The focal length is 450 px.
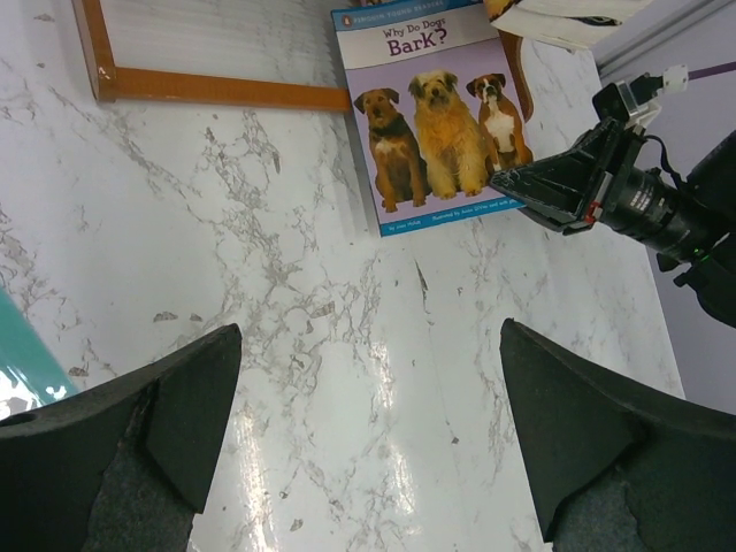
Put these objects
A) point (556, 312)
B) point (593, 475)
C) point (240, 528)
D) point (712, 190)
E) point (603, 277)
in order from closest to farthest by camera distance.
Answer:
1. point (593, 475)
2. point (240, 528)
3. point (712, 190)
4. point (556, 312)
5. point (603, 277)

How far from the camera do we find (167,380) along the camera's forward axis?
9.7 cm

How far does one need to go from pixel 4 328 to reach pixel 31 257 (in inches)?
1.82

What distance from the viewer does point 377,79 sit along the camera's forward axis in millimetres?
418

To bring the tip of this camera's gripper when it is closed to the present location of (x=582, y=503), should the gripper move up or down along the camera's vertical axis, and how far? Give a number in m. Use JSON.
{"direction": "down", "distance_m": 0.027}

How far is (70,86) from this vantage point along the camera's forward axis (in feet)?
1.039

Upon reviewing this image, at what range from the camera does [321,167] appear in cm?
42.2

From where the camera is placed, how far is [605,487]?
8.2 cm

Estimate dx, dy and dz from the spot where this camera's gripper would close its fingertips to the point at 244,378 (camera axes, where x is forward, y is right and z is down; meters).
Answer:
(0.192, -0.097, 0.058)

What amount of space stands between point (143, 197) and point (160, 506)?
0.287 meters

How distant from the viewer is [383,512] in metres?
0.382

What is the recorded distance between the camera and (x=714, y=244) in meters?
0.397

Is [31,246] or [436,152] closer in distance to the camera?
[31,246]

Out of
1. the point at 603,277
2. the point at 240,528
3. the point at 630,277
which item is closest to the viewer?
the point at 240,528

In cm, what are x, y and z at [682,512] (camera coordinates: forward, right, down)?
(6.3, 4.4, 3.3)

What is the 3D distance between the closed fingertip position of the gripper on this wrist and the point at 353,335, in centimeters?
25.6

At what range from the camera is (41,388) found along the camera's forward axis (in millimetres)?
272

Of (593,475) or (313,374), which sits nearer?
(593,475)

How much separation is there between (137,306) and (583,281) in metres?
0.557

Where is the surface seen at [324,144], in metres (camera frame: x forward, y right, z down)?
(0.430, -0.048, -0.127)

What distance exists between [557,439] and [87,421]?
0.311ft

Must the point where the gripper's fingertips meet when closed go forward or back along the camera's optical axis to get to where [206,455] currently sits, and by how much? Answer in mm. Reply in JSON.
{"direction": "back", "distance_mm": 32}

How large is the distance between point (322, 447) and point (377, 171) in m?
0.241

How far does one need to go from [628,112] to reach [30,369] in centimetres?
51.0

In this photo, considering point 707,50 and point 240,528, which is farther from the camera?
point 707,50

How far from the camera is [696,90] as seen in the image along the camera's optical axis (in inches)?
29.31

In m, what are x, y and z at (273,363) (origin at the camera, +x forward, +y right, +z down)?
(0.356, -0.080, 0.068)
